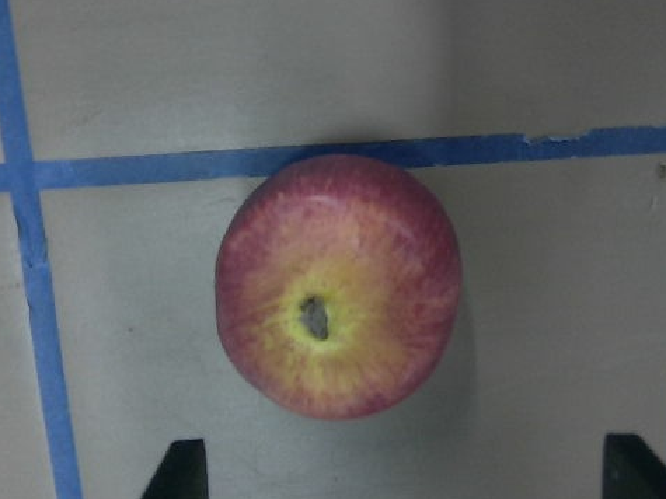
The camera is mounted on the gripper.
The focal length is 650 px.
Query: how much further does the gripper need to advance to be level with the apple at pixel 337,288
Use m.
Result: I'd say 0.019 m.
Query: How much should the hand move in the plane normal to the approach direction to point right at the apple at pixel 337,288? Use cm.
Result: In the gripper's own frame, pointing the fingers straight at the apple at pixel 337,288 calls for a shift of 1.6 cm to the left and 3.7 cm up.
